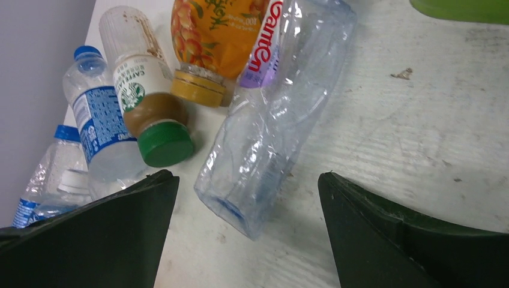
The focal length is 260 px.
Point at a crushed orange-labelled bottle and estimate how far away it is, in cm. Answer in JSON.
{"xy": [216, 25], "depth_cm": 17.2}
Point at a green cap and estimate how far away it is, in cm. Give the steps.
Location: (165, 143)
Opposite edges: (141, 152), (189, 135)
Apparent size = √((189 − 141)² + (152 − 135)²) = 51 px
True size ≈ 3.8 cm
Depth = focal length × true size ÷ apparent size = 260 × 3.8 ÷ 51 = 19.4 cm
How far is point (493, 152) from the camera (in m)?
0.119
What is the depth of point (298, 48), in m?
0.166
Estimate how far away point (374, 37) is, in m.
0.158
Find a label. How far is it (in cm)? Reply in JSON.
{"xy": [96, 108], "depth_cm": 23.9}
